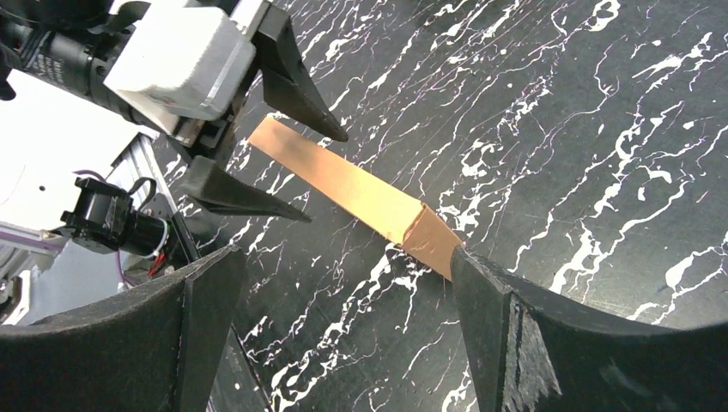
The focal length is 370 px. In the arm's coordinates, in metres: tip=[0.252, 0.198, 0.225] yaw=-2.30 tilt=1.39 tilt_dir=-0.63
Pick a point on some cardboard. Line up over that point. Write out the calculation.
Cardboard: pixel (380, 205)
Going straight down, the gripper lands at: (475, 333)
Offset right in the picture ≈ -0.020 m
Offset up in the picture ≈ 0.063 m
Picture right, in the arm's axes = (cos(yaw), sin(yaw)) = (cos(-2.30), sin(-2.30)) = (-0.666, -0.746)
Picture up, in the arm's axes = (-sin(yaw), cos(yaw)) = (0.746, -0.666)
Move = offset right × picture right + offset up × picture up = -0.020 × (-0.666, -0.746) + 0.063 × (0.746, -0.666) = (0.060, -0.027) m
New position = tip + move = (0.252, 0.198) + (0.060, -0.027) = (0.312, 0.171) m
Length of the move = √(0.060² + (-0.027)²) = 0.066 m
Lined up already (within 0.02 m)? 0.066 ≥ 0.02, so no
